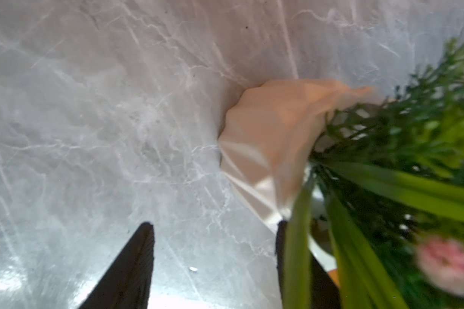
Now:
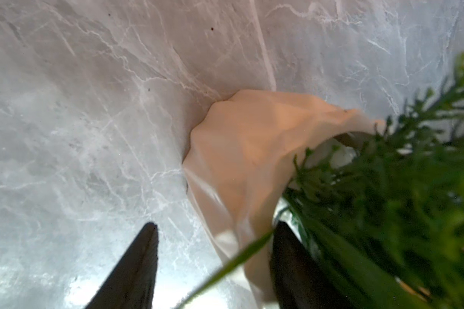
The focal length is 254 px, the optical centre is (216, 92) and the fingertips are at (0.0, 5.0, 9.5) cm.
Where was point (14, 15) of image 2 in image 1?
[95, 9]
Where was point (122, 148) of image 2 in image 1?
[171, 123]
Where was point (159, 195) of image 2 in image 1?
[198, 166]
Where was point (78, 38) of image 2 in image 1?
[141, 30]
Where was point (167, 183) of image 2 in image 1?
[205, 157]
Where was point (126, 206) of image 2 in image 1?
[171, 173]
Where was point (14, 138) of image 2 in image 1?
[89, 108]
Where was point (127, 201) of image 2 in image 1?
[172, 169]
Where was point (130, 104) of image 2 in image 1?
[178, 86]
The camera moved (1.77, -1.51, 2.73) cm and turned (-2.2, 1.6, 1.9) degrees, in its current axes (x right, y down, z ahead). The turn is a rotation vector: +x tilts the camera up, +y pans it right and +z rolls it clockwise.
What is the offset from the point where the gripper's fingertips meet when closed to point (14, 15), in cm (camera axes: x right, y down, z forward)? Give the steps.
In image 1: (95, 9)
Lens distortion: small
Corrected for the turn = (95, 9) rotated by (2.2, -1.6, -1.9) degrees = (82, 1)
Disparity in x = 82 − 14 = 68 px
Pixels from centre = 82 − 216 = -134 px
Depth = (focal length × move right − pixels from centre × move ahead) / disparity = (254 × 1.77 − (-134) × 2.73) / 68 = (449.58 − (-365.82)) / 68 = 815.4 / 68 = 12.0 cm
Right of the camera ≈ -9.6 cm
Down from the camera ≈ -3.4 cm
Offset = (right, down, depth) − fingertips = (-9.6, -3.4, 12.0) − (0.0, 5.0, 9.5) = (-9.6, -8.4, 2.5) cm
Between the fingers? no
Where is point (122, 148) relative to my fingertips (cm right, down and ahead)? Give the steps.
In image 1: (171, 123)
Lens distortion: small
Corrected for the turn = (171, 123) rotated by (2.2, -1.6, -1.9) degrees = (165, 115)
Disparity in x = 165 − 122 = 43 px
Pixels from centre = 165 − 216 = -51 px
Depth = (focal length × move right − pixels from centre × move ahead) / disparity = (254 × 1.77 − (-51) × 2.73) / 43 = (449.58 − (-139.23)) / 43 = 588.81 / 43 = 13.7 cm
Right of the camera = (x − centre x) × depth / focal length = (122 − 216) × 13.7 / 254 = -5.1 cm
Down from the camera = (y − centre y) × depth / focal length = (148 − 92) × 13.7 / 254 = 3.0 cm
Offset = (right, down, depth) − fingertips = (-5.1, 3.0, 13.7) − (0.0, 5.0, 9.5) = (-5.1, -2.0, 4.2) cm
Between the fingers? no
